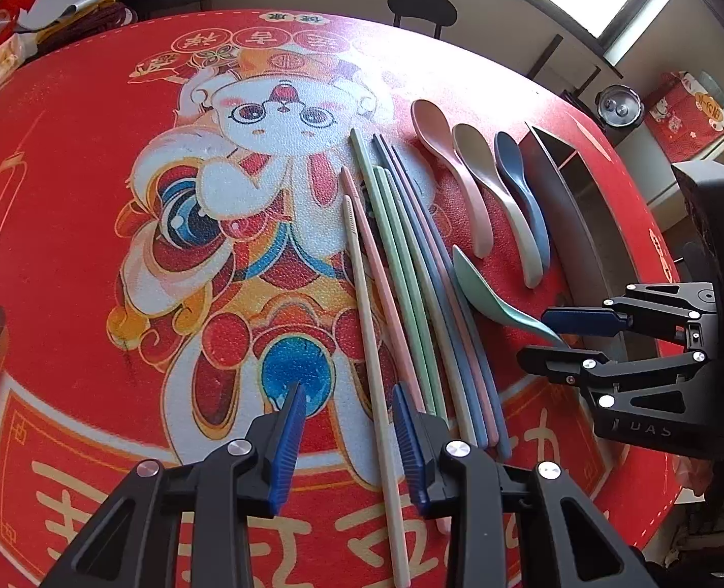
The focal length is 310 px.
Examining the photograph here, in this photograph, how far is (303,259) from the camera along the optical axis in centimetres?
16.6

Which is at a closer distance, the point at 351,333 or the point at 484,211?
the point at 351,333

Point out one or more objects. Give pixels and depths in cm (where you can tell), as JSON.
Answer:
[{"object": "red printed table mat", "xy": [70, 226]}, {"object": "beige chopstick", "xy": [375, 378], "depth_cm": 14.7}]

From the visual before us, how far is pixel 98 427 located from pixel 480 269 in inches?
9.53

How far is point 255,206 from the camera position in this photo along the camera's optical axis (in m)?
0.170

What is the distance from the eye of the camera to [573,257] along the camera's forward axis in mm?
218

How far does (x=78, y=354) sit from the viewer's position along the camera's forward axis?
0.109 m

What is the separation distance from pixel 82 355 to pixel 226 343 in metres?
0.083

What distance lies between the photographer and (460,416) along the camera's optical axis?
0.496 ft

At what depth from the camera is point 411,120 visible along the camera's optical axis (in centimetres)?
24.9

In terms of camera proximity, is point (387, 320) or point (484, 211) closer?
point (387, 320)

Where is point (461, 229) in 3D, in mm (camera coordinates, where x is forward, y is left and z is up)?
(209, -69, 45)

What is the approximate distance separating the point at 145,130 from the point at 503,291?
0.287 meters

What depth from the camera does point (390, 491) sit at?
0.422ft

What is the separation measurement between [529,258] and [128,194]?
0.271 m

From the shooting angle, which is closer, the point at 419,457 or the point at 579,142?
the point at 419,457

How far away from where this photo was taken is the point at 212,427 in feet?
0.395

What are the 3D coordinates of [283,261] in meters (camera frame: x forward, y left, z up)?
(0.162, 0.041, 0.017)
